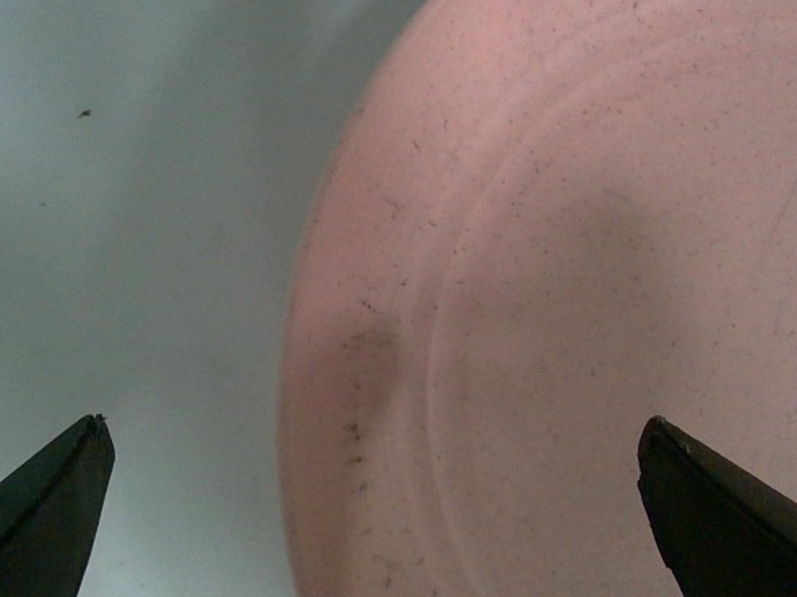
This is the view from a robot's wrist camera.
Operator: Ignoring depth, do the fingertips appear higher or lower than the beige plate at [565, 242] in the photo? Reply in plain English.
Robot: In the photo, the fingertips appear lower than the beige plate at [565, 242].
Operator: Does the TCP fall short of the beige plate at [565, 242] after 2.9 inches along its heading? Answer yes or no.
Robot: no
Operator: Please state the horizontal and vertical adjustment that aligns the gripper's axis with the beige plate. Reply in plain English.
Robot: Move 1.8 inches right and 0.4 inches up.
